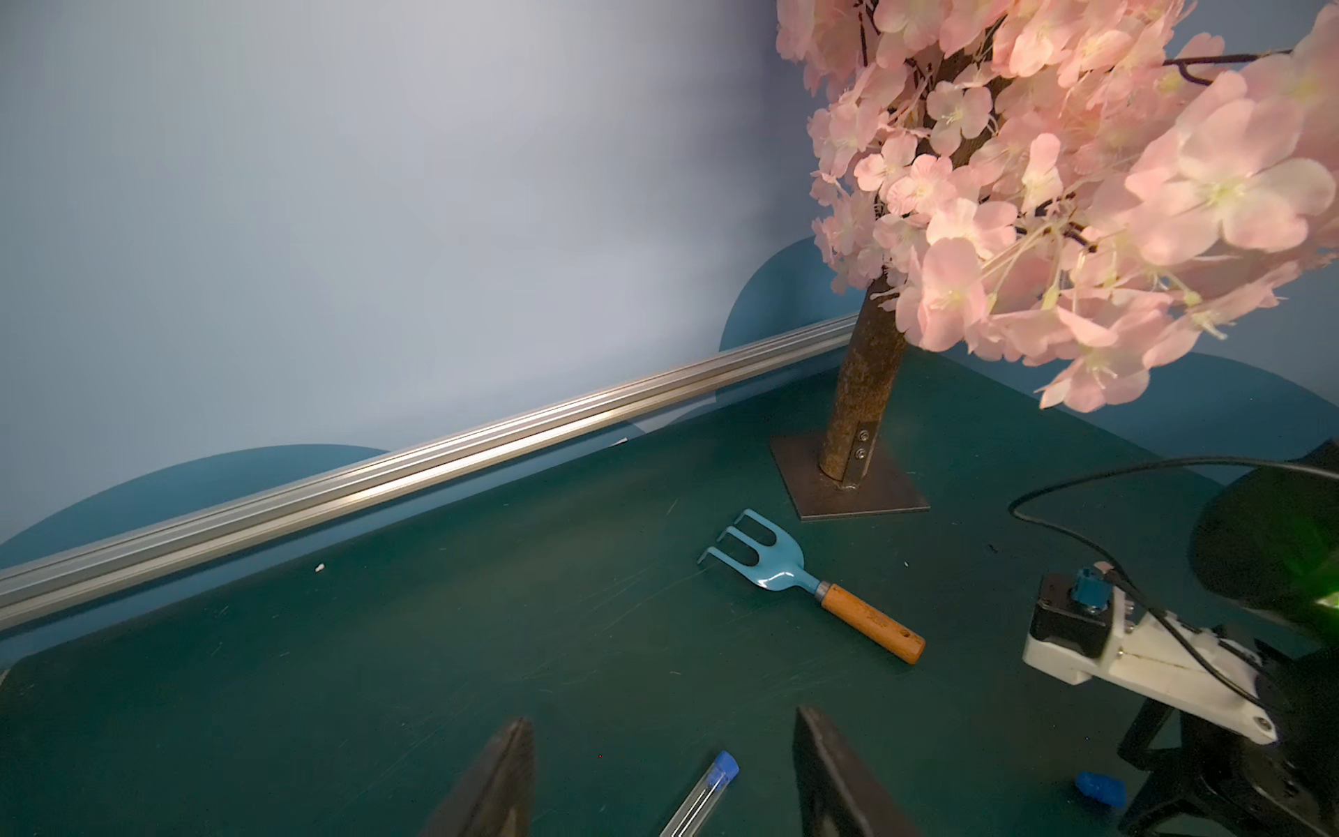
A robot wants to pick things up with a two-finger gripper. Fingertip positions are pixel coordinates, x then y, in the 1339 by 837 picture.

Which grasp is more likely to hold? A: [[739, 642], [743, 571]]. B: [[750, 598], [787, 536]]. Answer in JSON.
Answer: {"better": "B", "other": "off_balance"}

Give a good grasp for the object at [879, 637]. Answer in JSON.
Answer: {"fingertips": [[755, 609], [803, 541]]}

